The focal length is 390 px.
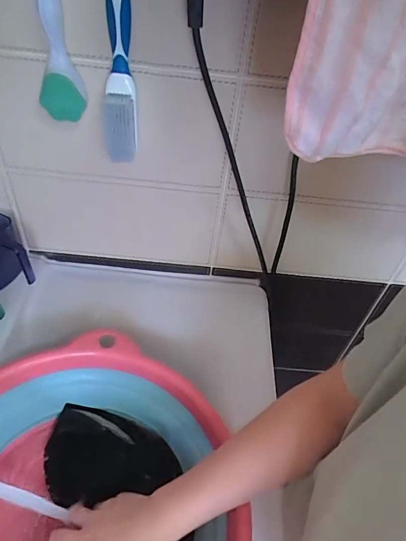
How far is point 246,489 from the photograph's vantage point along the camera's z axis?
372 mm

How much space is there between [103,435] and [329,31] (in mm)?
514

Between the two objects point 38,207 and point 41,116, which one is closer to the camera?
point 41,116

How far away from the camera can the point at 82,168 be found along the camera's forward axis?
1.741ft

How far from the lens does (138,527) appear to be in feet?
1.268

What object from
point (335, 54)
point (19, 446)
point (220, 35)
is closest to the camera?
point (335, 54)

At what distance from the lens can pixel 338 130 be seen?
297 mm

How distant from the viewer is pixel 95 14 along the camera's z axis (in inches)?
15.57

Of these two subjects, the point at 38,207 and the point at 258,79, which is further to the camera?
the point at 38,207

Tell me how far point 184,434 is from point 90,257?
0.317 metres

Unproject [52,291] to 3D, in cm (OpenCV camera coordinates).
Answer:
(-23.0, 3.2, 60.1)

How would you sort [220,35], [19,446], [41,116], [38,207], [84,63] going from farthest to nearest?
[38,207]
[19,446]
[41,116]
[84,63]
[220,35]

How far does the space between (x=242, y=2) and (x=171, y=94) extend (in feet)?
0.462

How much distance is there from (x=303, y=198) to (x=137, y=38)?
0.294 meters

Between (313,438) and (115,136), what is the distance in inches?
14.94

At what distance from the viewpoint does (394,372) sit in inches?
10.77

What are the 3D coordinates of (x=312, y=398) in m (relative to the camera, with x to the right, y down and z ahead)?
(0.105, 0.123, 0.381)

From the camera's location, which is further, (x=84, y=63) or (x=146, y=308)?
(x=146, y=308)

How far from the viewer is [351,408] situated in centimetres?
36.0

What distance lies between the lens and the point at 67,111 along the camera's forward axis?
443mm

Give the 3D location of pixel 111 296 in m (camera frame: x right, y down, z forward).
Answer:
(-0.143, 0.040, 0.614)

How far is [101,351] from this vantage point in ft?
1.681

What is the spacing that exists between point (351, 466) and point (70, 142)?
1.525 ft
